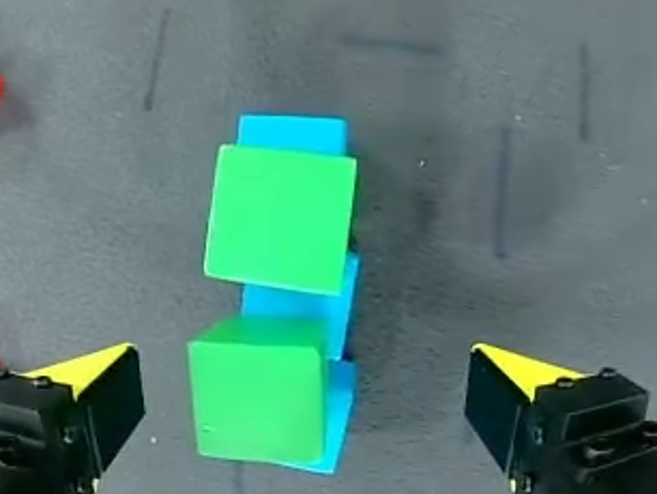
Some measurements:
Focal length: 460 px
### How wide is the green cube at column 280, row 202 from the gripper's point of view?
1.2 inches

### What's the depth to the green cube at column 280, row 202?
3.7 inches

